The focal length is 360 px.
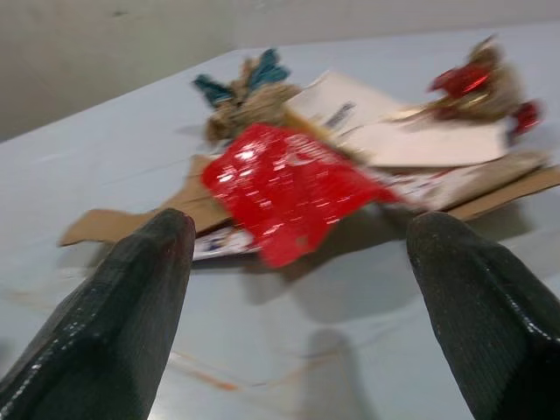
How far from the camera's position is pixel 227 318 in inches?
6.44

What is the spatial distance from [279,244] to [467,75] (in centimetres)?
19.0

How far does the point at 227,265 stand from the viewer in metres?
0.19

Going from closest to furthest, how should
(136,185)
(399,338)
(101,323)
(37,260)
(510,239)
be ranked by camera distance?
(101,323), (399,338), (510,239), (37,260), (136,185)

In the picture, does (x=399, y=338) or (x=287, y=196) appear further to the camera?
(x=287, y=196)

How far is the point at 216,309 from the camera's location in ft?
0.55

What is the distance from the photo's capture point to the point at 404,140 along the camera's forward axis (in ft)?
0.85

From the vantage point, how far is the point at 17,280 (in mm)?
208

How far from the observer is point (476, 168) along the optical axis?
0.20m

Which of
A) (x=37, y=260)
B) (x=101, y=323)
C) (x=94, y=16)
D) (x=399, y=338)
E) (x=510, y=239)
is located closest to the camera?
(x=101, y=323)

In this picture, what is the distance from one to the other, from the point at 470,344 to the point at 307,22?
891mm

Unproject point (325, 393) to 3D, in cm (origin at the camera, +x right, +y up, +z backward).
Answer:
(1.8, -6.9, -13.0)

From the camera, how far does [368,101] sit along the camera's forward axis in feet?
0.99

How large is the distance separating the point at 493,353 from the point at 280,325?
4.07 inches

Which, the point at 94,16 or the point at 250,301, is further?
the point at 94,16

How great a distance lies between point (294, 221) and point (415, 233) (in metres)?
0.08

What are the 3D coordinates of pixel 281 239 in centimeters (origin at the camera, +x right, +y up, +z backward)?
(0.2, -1.6, -17.4)

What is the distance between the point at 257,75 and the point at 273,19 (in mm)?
588

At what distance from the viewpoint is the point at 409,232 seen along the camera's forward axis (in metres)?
0.10

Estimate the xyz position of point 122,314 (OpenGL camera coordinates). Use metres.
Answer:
(-0.026, -0.018, -0.059)

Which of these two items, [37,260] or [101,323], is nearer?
[101,323]

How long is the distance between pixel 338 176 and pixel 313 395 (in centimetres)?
9.6

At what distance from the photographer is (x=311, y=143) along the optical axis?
0.666 feet
